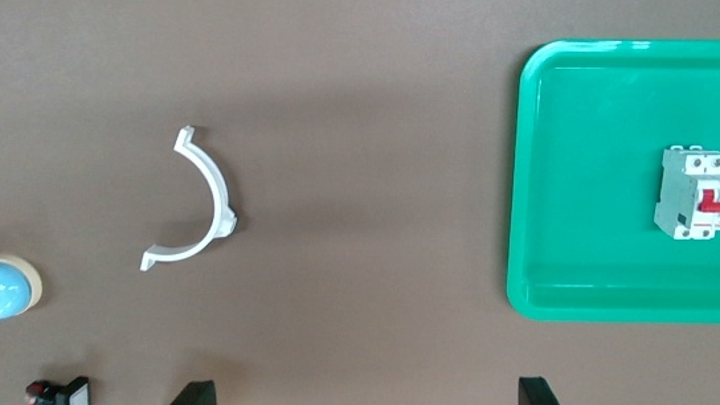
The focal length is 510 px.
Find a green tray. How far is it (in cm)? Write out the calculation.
Location: (602, 103)
Opposite edges: (664, 41), (664, 320)
Size in the image = 320 - 41 = 279 px
Actual size ≈ 26.5 cm
Distance = focal length · actual size / size in the image = 510 · 26.5 / 279 = 48.4 cm
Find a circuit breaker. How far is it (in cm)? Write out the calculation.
Location: (699, 196)
Opposite edges: (692, 238), (706, 149)
Size in the image = √((706 - 692)² + (238 - 149)²) = 90 px
Actual size ≈ 7.7 cm
Distance = focal length · actual size / size in the image = 510 · 7.7 / 90 = 43.6 cm
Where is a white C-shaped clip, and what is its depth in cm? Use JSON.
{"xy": [223, 223], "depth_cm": 49.1}
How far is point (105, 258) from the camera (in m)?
0.52
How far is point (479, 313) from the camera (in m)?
0.53
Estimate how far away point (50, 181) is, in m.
0.50
